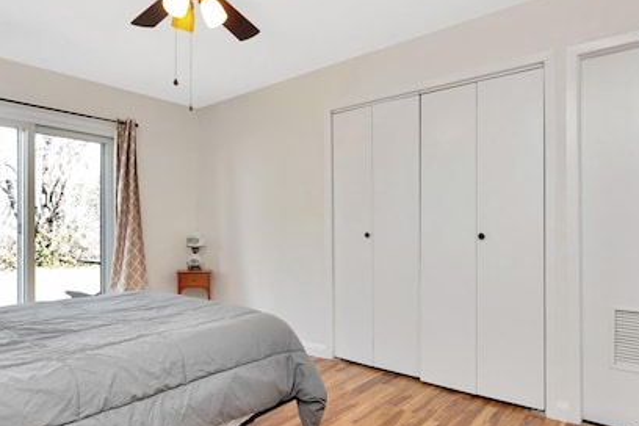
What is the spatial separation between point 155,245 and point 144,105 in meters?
1.44

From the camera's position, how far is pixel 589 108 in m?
2.41

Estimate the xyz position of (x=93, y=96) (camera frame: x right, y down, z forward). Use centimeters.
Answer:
(-212, -109, 370)

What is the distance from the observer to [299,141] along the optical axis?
3.67 m

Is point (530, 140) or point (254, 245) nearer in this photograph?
point (530, 140)

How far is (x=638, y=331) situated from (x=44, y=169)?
444 cm

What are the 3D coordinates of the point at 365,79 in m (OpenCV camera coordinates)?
(0.36, -1.07, 3.28)

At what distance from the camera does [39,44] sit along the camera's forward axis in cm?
293

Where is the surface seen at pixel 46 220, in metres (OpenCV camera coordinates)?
(-2.43, 0.06, 3.49)

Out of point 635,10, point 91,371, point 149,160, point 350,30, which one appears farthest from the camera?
point 149,160

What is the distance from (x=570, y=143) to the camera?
2405 mm

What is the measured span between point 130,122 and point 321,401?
127 inches

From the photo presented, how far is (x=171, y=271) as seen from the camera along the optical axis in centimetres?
430

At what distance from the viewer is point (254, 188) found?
4.01 metres

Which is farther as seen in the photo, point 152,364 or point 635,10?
point 635,10

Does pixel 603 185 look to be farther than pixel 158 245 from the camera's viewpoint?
No

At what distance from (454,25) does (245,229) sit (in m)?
2.55

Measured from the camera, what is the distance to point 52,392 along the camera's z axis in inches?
43.8

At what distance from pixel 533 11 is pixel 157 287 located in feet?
12.9

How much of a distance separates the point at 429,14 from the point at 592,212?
1555 mm

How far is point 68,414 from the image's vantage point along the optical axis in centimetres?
112

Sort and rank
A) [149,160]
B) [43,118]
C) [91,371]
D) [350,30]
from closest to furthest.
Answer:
[91,371], [350,30], [43,118], [149,160]

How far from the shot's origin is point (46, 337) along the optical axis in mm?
1511
